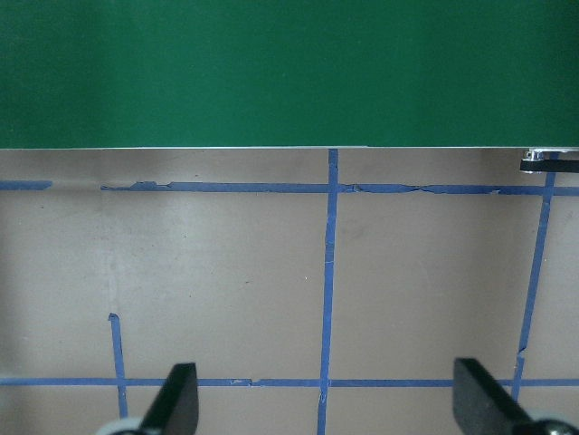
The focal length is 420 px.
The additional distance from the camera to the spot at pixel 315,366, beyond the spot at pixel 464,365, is 366 millimetres.
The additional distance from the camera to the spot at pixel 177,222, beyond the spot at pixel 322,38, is 107 millimetres.
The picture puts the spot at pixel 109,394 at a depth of 507 millimetres.
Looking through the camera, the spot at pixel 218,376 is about 504 millimetres away.
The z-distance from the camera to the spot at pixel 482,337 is 499 millimetres.
